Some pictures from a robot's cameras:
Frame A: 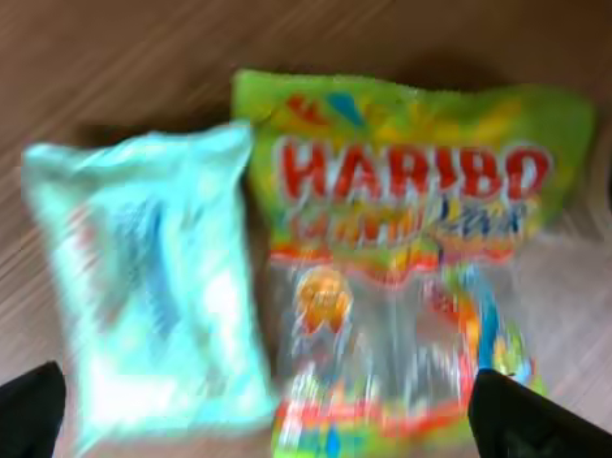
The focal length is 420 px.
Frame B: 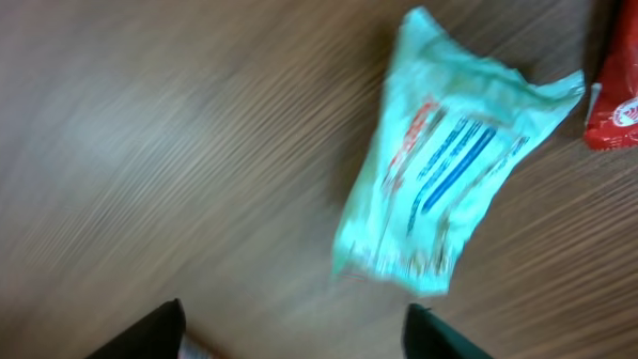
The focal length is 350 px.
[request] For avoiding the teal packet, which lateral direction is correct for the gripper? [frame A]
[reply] right
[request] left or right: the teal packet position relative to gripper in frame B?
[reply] right
